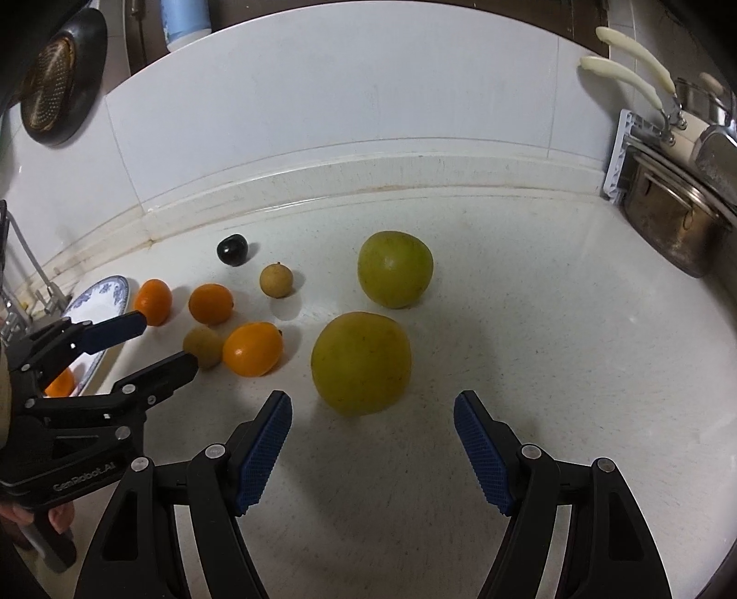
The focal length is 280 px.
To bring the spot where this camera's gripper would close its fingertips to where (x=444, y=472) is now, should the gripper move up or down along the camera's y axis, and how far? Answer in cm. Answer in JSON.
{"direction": "down", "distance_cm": 3.8}

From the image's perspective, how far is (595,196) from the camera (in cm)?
32.7

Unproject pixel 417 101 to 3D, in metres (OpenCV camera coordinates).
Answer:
(0.051, -0.244, 0.251)

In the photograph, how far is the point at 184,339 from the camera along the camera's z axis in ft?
0.52

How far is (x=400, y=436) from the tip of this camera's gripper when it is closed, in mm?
28

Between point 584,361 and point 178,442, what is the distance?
26.6 cm

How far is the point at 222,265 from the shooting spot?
0.25 meters

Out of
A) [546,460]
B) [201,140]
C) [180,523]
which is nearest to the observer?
[546,460]

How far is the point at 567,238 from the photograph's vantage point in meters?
0.24

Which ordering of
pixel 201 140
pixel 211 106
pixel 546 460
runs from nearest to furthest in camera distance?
pixel 546 460 → pixel 211 106 → pixel 201 140

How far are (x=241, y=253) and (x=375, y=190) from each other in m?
0.17

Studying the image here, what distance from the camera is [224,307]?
185mm

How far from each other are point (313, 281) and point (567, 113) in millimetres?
406

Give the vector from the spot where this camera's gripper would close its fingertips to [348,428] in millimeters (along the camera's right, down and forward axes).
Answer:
(-13, 21, 10)

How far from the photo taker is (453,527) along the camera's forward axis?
0.10 m

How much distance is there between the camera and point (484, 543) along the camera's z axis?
92 mm

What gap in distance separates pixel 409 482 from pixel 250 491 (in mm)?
80

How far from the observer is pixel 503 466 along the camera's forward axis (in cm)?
6.7

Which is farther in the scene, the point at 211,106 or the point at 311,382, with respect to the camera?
the point at 211,106

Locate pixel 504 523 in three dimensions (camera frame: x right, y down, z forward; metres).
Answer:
(0.062, 0.097, 0.097)

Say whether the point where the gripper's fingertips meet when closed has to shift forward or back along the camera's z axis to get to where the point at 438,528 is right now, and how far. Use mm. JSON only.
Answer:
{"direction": "back", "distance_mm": 28}

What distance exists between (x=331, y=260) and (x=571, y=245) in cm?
24.3

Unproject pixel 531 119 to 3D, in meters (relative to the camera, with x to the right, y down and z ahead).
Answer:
(0.207, -0.258, 0.260)

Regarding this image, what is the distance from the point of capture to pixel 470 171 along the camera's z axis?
1.007 feet

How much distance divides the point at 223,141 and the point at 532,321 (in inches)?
14.35

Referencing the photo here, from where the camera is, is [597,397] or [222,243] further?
[222,243]

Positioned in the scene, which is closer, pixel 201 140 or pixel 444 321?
pixel 444 321
